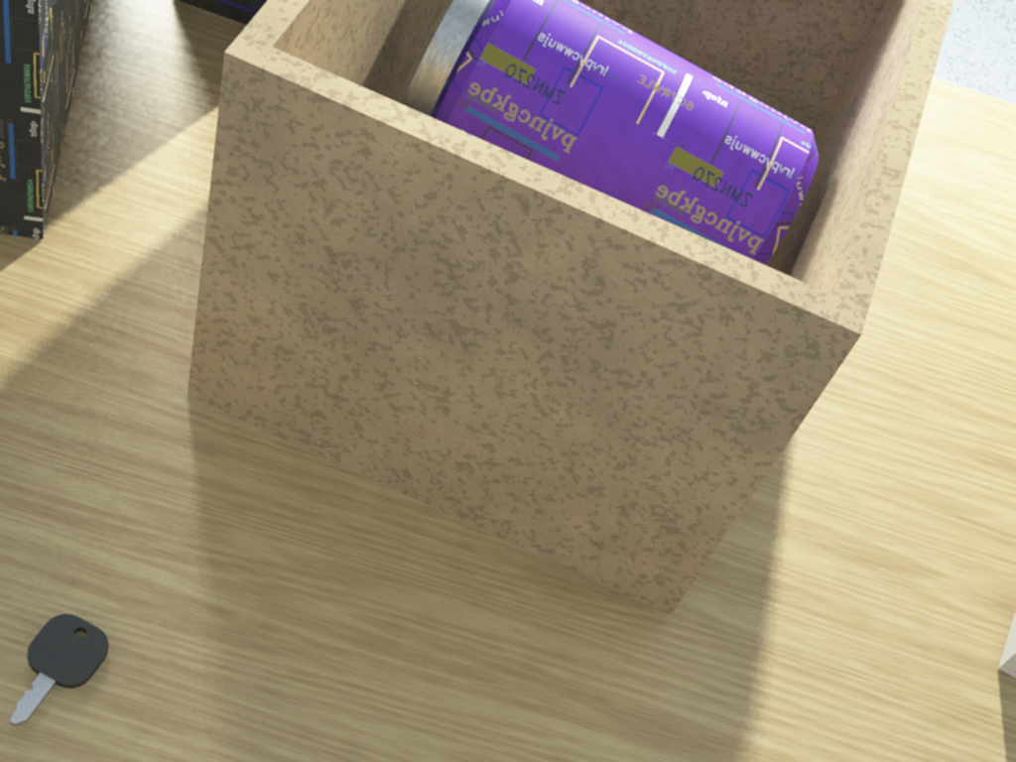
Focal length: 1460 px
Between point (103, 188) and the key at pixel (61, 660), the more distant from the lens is point (103, 188).
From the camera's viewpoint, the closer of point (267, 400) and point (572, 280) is point (572, 280).
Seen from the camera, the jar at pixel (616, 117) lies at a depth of 520 mm.
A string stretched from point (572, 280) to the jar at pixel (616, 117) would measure 104 mm.
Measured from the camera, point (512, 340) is 469 mm away.
